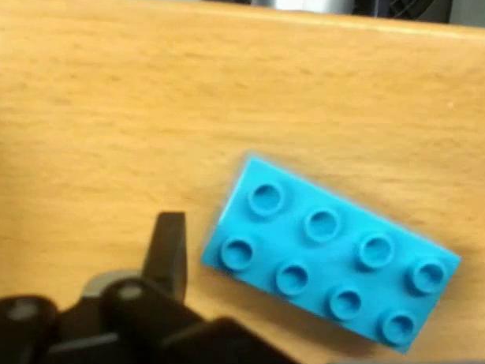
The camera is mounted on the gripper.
The real-world width of the studded cyan plastic brick at (x=329, y=253) is close to 3.3 cm.
At its longest, the studded cyan plastic brick at (x=329, y=253) measures roughly 6.7 cm.
By my estimate, the studded cyan plastic brick at (x=329, y=253) is 16.4 cm from the camera.
The z-distance from the camera to the light-wood counter at (x=65, y=159) is 16.4 cm.
